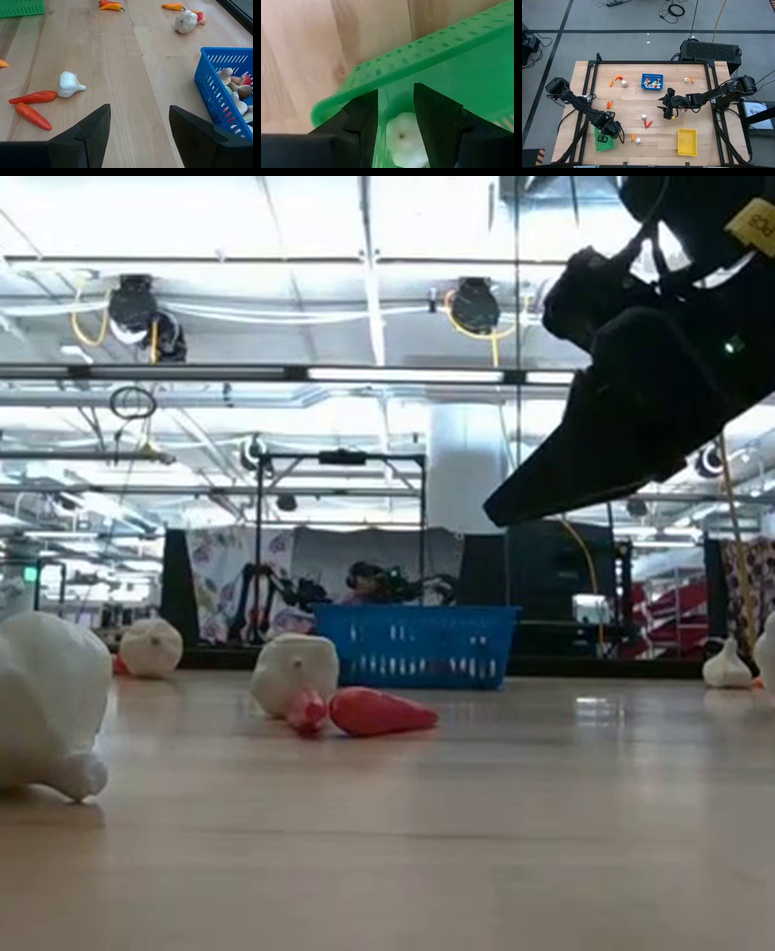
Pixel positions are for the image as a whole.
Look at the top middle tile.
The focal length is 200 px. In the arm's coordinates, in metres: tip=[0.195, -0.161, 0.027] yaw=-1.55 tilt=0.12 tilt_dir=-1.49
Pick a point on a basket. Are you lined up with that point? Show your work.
Basket: at (467, 65)
Where the gripper would land: (385, 71)
Offset right in the picture ≈ 0.060 m
Offset up in the picture ≈ 0.004 m
Picture right, in the arm's axes = (cos(yaw), sin(yaw)) = (cos(-1.55), sin(-1.55)) = (0.021, -1.000)
Picture up, in the arm's axes = (-sin(yaw), cos(yaw)) = (1.000, 0.021)
Move = offset right × picture right + offset up × picture up = 0.060 × (0.021, -1.000) + 0.004 × (1.000, 0.021) = (0.005, -0.060) m
New position = tip + move = (0.195, -0.161) + (0.005, -0.060) = (0.200, -0.221) m
Length of the move = √(0.005² + (-0.060)²) = 0.060 m
Lined up (within 0.02 m)? 0.060 ≥ 0.02, so no
